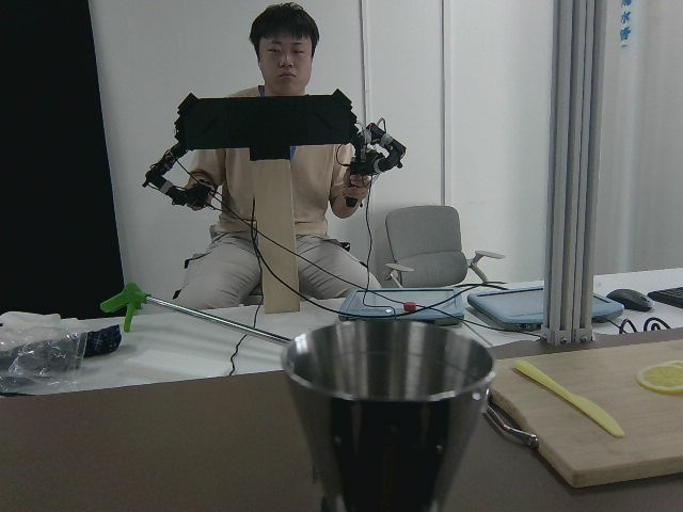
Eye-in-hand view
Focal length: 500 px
Q1. Looking at this photo, is the spot at pixel (318, 213) or the spot at pixel (243, 348) farther from where the picture was taken?
A1. the spot at pixel (318, 213)

Q2. camera to the spot at pixel (281, 141) distance pls
I need it in m.
A2. 1.22m

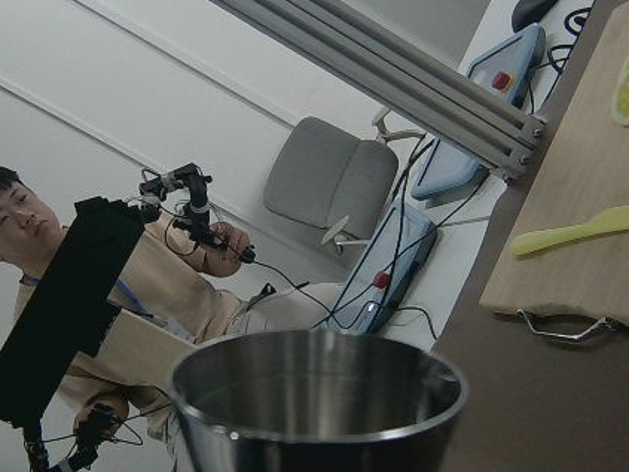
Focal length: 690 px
Q3. Looking at this photo, is the spot at pixel (342, 338) or the spot at pixel (573, 237) farther from where the picture was taken?
A3. the spot at pixel (573, 237)

Q4. camera to the spot at pixel (286, 233) distance pls
I need it in m.
A4. 2.66m

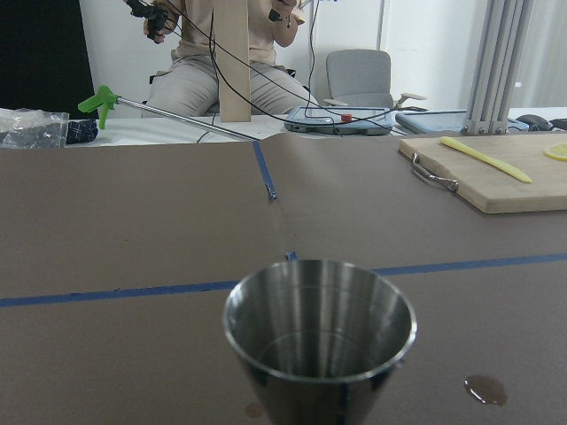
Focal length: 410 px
Q5. Looking at this photo, is the spot at pixel (189, 79) or the spot at pixel (126, 272) farther from where the picture was taken?
A5. the spot at pixel (189, 79)

Q6. camera to the spot at pixel (23, 242) distance pls
I need it in m.
A6. 0.37m

